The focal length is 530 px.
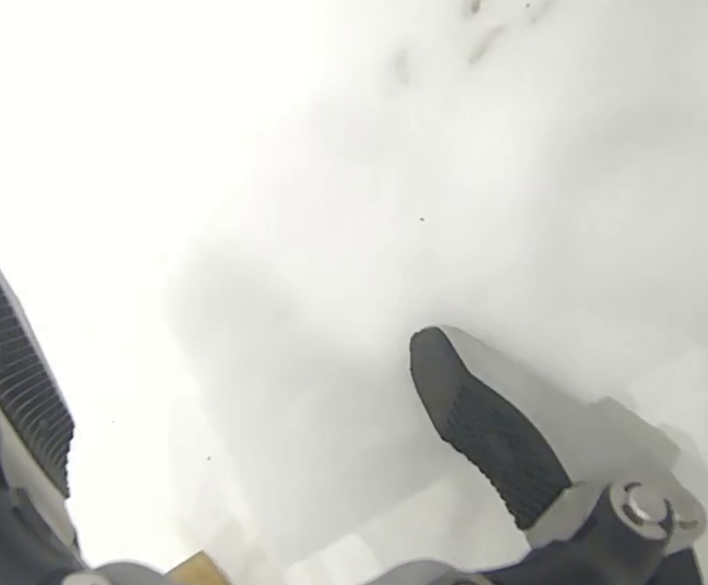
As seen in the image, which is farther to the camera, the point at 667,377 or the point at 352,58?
the point at 352,58

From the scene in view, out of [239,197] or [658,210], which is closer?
[658,210]

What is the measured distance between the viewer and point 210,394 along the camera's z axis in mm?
153

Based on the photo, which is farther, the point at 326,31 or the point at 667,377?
the point at 326,31

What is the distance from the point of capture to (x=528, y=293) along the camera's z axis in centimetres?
10.3

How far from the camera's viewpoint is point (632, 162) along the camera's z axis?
3.60 inches

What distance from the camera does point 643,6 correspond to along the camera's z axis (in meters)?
0.087

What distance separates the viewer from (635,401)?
0.096m

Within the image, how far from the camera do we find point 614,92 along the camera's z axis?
3.58 inches

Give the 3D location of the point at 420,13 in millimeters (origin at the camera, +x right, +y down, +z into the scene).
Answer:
(14, -57, 106)

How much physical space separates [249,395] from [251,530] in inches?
1.63

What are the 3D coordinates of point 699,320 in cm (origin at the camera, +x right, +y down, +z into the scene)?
(5.6, 0.4, 9.0)

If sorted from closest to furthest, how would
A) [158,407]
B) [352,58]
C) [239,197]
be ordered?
[352,58] → [239,197] → [158,407]

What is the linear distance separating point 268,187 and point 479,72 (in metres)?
0.057

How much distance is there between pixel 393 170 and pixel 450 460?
0.063 meters

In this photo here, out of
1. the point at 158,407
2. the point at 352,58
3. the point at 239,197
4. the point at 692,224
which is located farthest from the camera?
the point at 158,407

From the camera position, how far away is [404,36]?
108mm

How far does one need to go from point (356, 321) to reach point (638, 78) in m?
0.072

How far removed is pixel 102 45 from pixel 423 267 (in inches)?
5.40

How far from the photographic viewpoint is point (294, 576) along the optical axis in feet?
0.472

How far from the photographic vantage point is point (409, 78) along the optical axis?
0.357ft

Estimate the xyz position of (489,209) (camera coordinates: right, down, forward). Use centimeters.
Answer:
(2.6, -1.6, 10.4)

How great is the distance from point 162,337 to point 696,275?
0.454 feet
